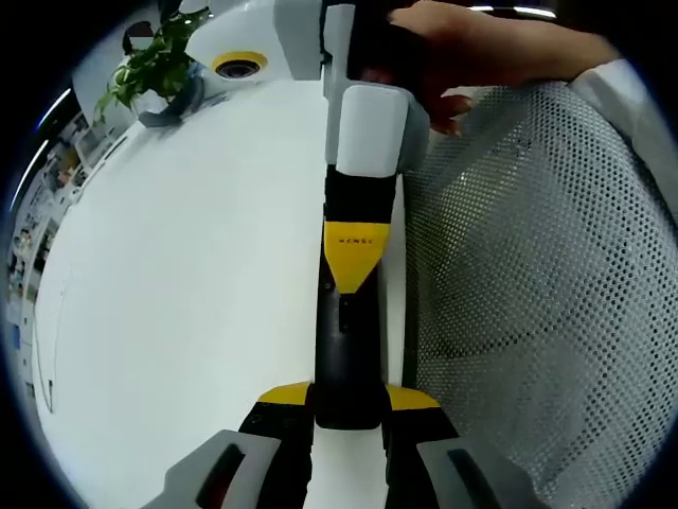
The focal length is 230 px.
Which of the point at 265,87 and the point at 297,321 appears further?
the point at 265,87

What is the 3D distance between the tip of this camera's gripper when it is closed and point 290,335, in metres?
0.039

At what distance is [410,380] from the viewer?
12.7 centimetres

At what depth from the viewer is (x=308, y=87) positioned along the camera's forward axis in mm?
319

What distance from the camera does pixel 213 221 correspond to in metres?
0.179

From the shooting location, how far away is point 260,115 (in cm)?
27.0

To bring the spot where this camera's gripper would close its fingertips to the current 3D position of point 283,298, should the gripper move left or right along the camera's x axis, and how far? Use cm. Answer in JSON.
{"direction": "left", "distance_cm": 4.3}

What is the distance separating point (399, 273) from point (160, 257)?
0.223 meters

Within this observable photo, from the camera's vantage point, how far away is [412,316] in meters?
0.142

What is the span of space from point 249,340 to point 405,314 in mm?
106

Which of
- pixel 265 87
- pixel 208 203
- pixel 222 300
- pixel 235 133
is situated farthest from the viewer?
pixel 265 87

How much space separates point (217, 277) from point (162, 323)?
0.230ft

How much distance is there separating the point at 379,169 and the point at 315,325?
105 millimetres

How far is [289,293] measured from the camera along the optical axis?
15.0 centimetres

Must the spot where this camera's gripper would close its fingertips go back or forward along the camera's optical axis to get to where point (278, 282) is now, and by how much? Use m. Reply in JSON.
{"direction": "forward", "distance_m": 0.029}

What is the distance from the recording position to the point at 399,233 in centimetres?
16.4

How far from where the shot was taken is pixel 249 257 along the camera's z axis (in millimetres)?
162

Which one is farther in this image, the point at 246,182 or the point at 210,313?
the point at 246,182

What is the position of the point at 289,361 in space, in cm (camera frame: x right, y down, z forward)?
(-3.8, 5.7, 13.1)

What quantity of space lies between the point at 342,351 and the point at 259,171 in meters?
0.196

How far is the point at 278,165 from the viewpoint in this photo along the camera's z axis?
0.682 ft

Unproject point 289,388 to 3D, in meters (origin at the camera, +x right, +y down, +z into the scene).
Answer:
(-0.029, 0.057, 0.095)

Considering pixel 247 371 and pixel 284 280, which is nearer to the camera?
pixel 247 371

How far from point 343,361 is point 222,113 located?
0.447 meters

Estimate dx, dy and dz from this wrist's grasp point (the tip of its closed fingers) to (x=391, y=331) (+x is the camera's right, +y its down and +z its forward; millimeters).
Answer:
(29, -12, 13)

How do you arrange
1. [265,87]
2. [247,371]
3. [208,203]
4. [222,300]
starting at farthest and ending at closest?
[265,87]
[208,203]
[222,300]
[247,371]

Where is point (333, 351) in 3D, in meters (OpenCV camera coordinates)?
(-0.009, 0.043, 0.113)
